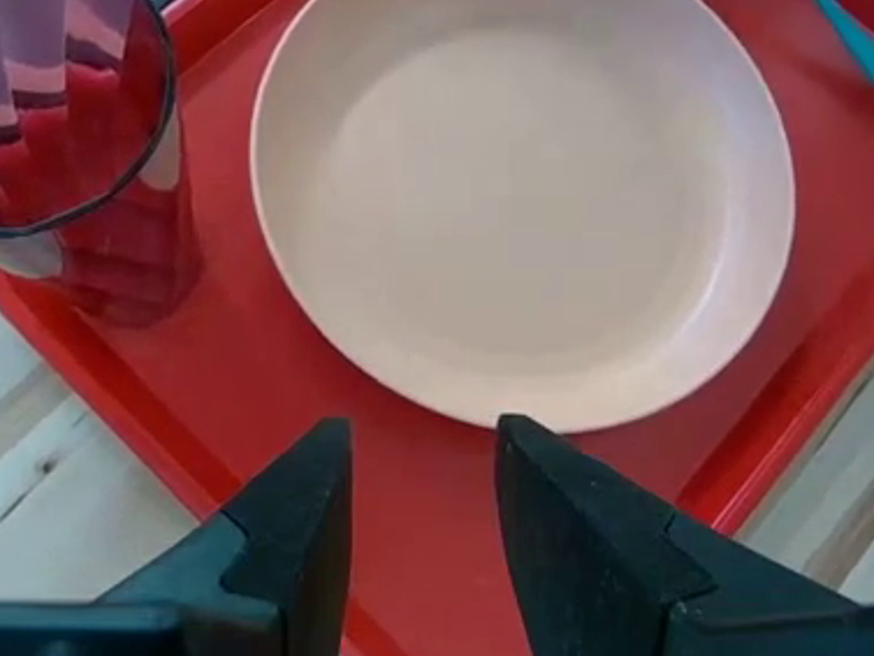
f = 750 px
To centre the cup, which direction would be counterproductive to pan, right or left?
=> right
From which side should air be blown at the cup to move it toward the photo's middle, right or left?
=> left
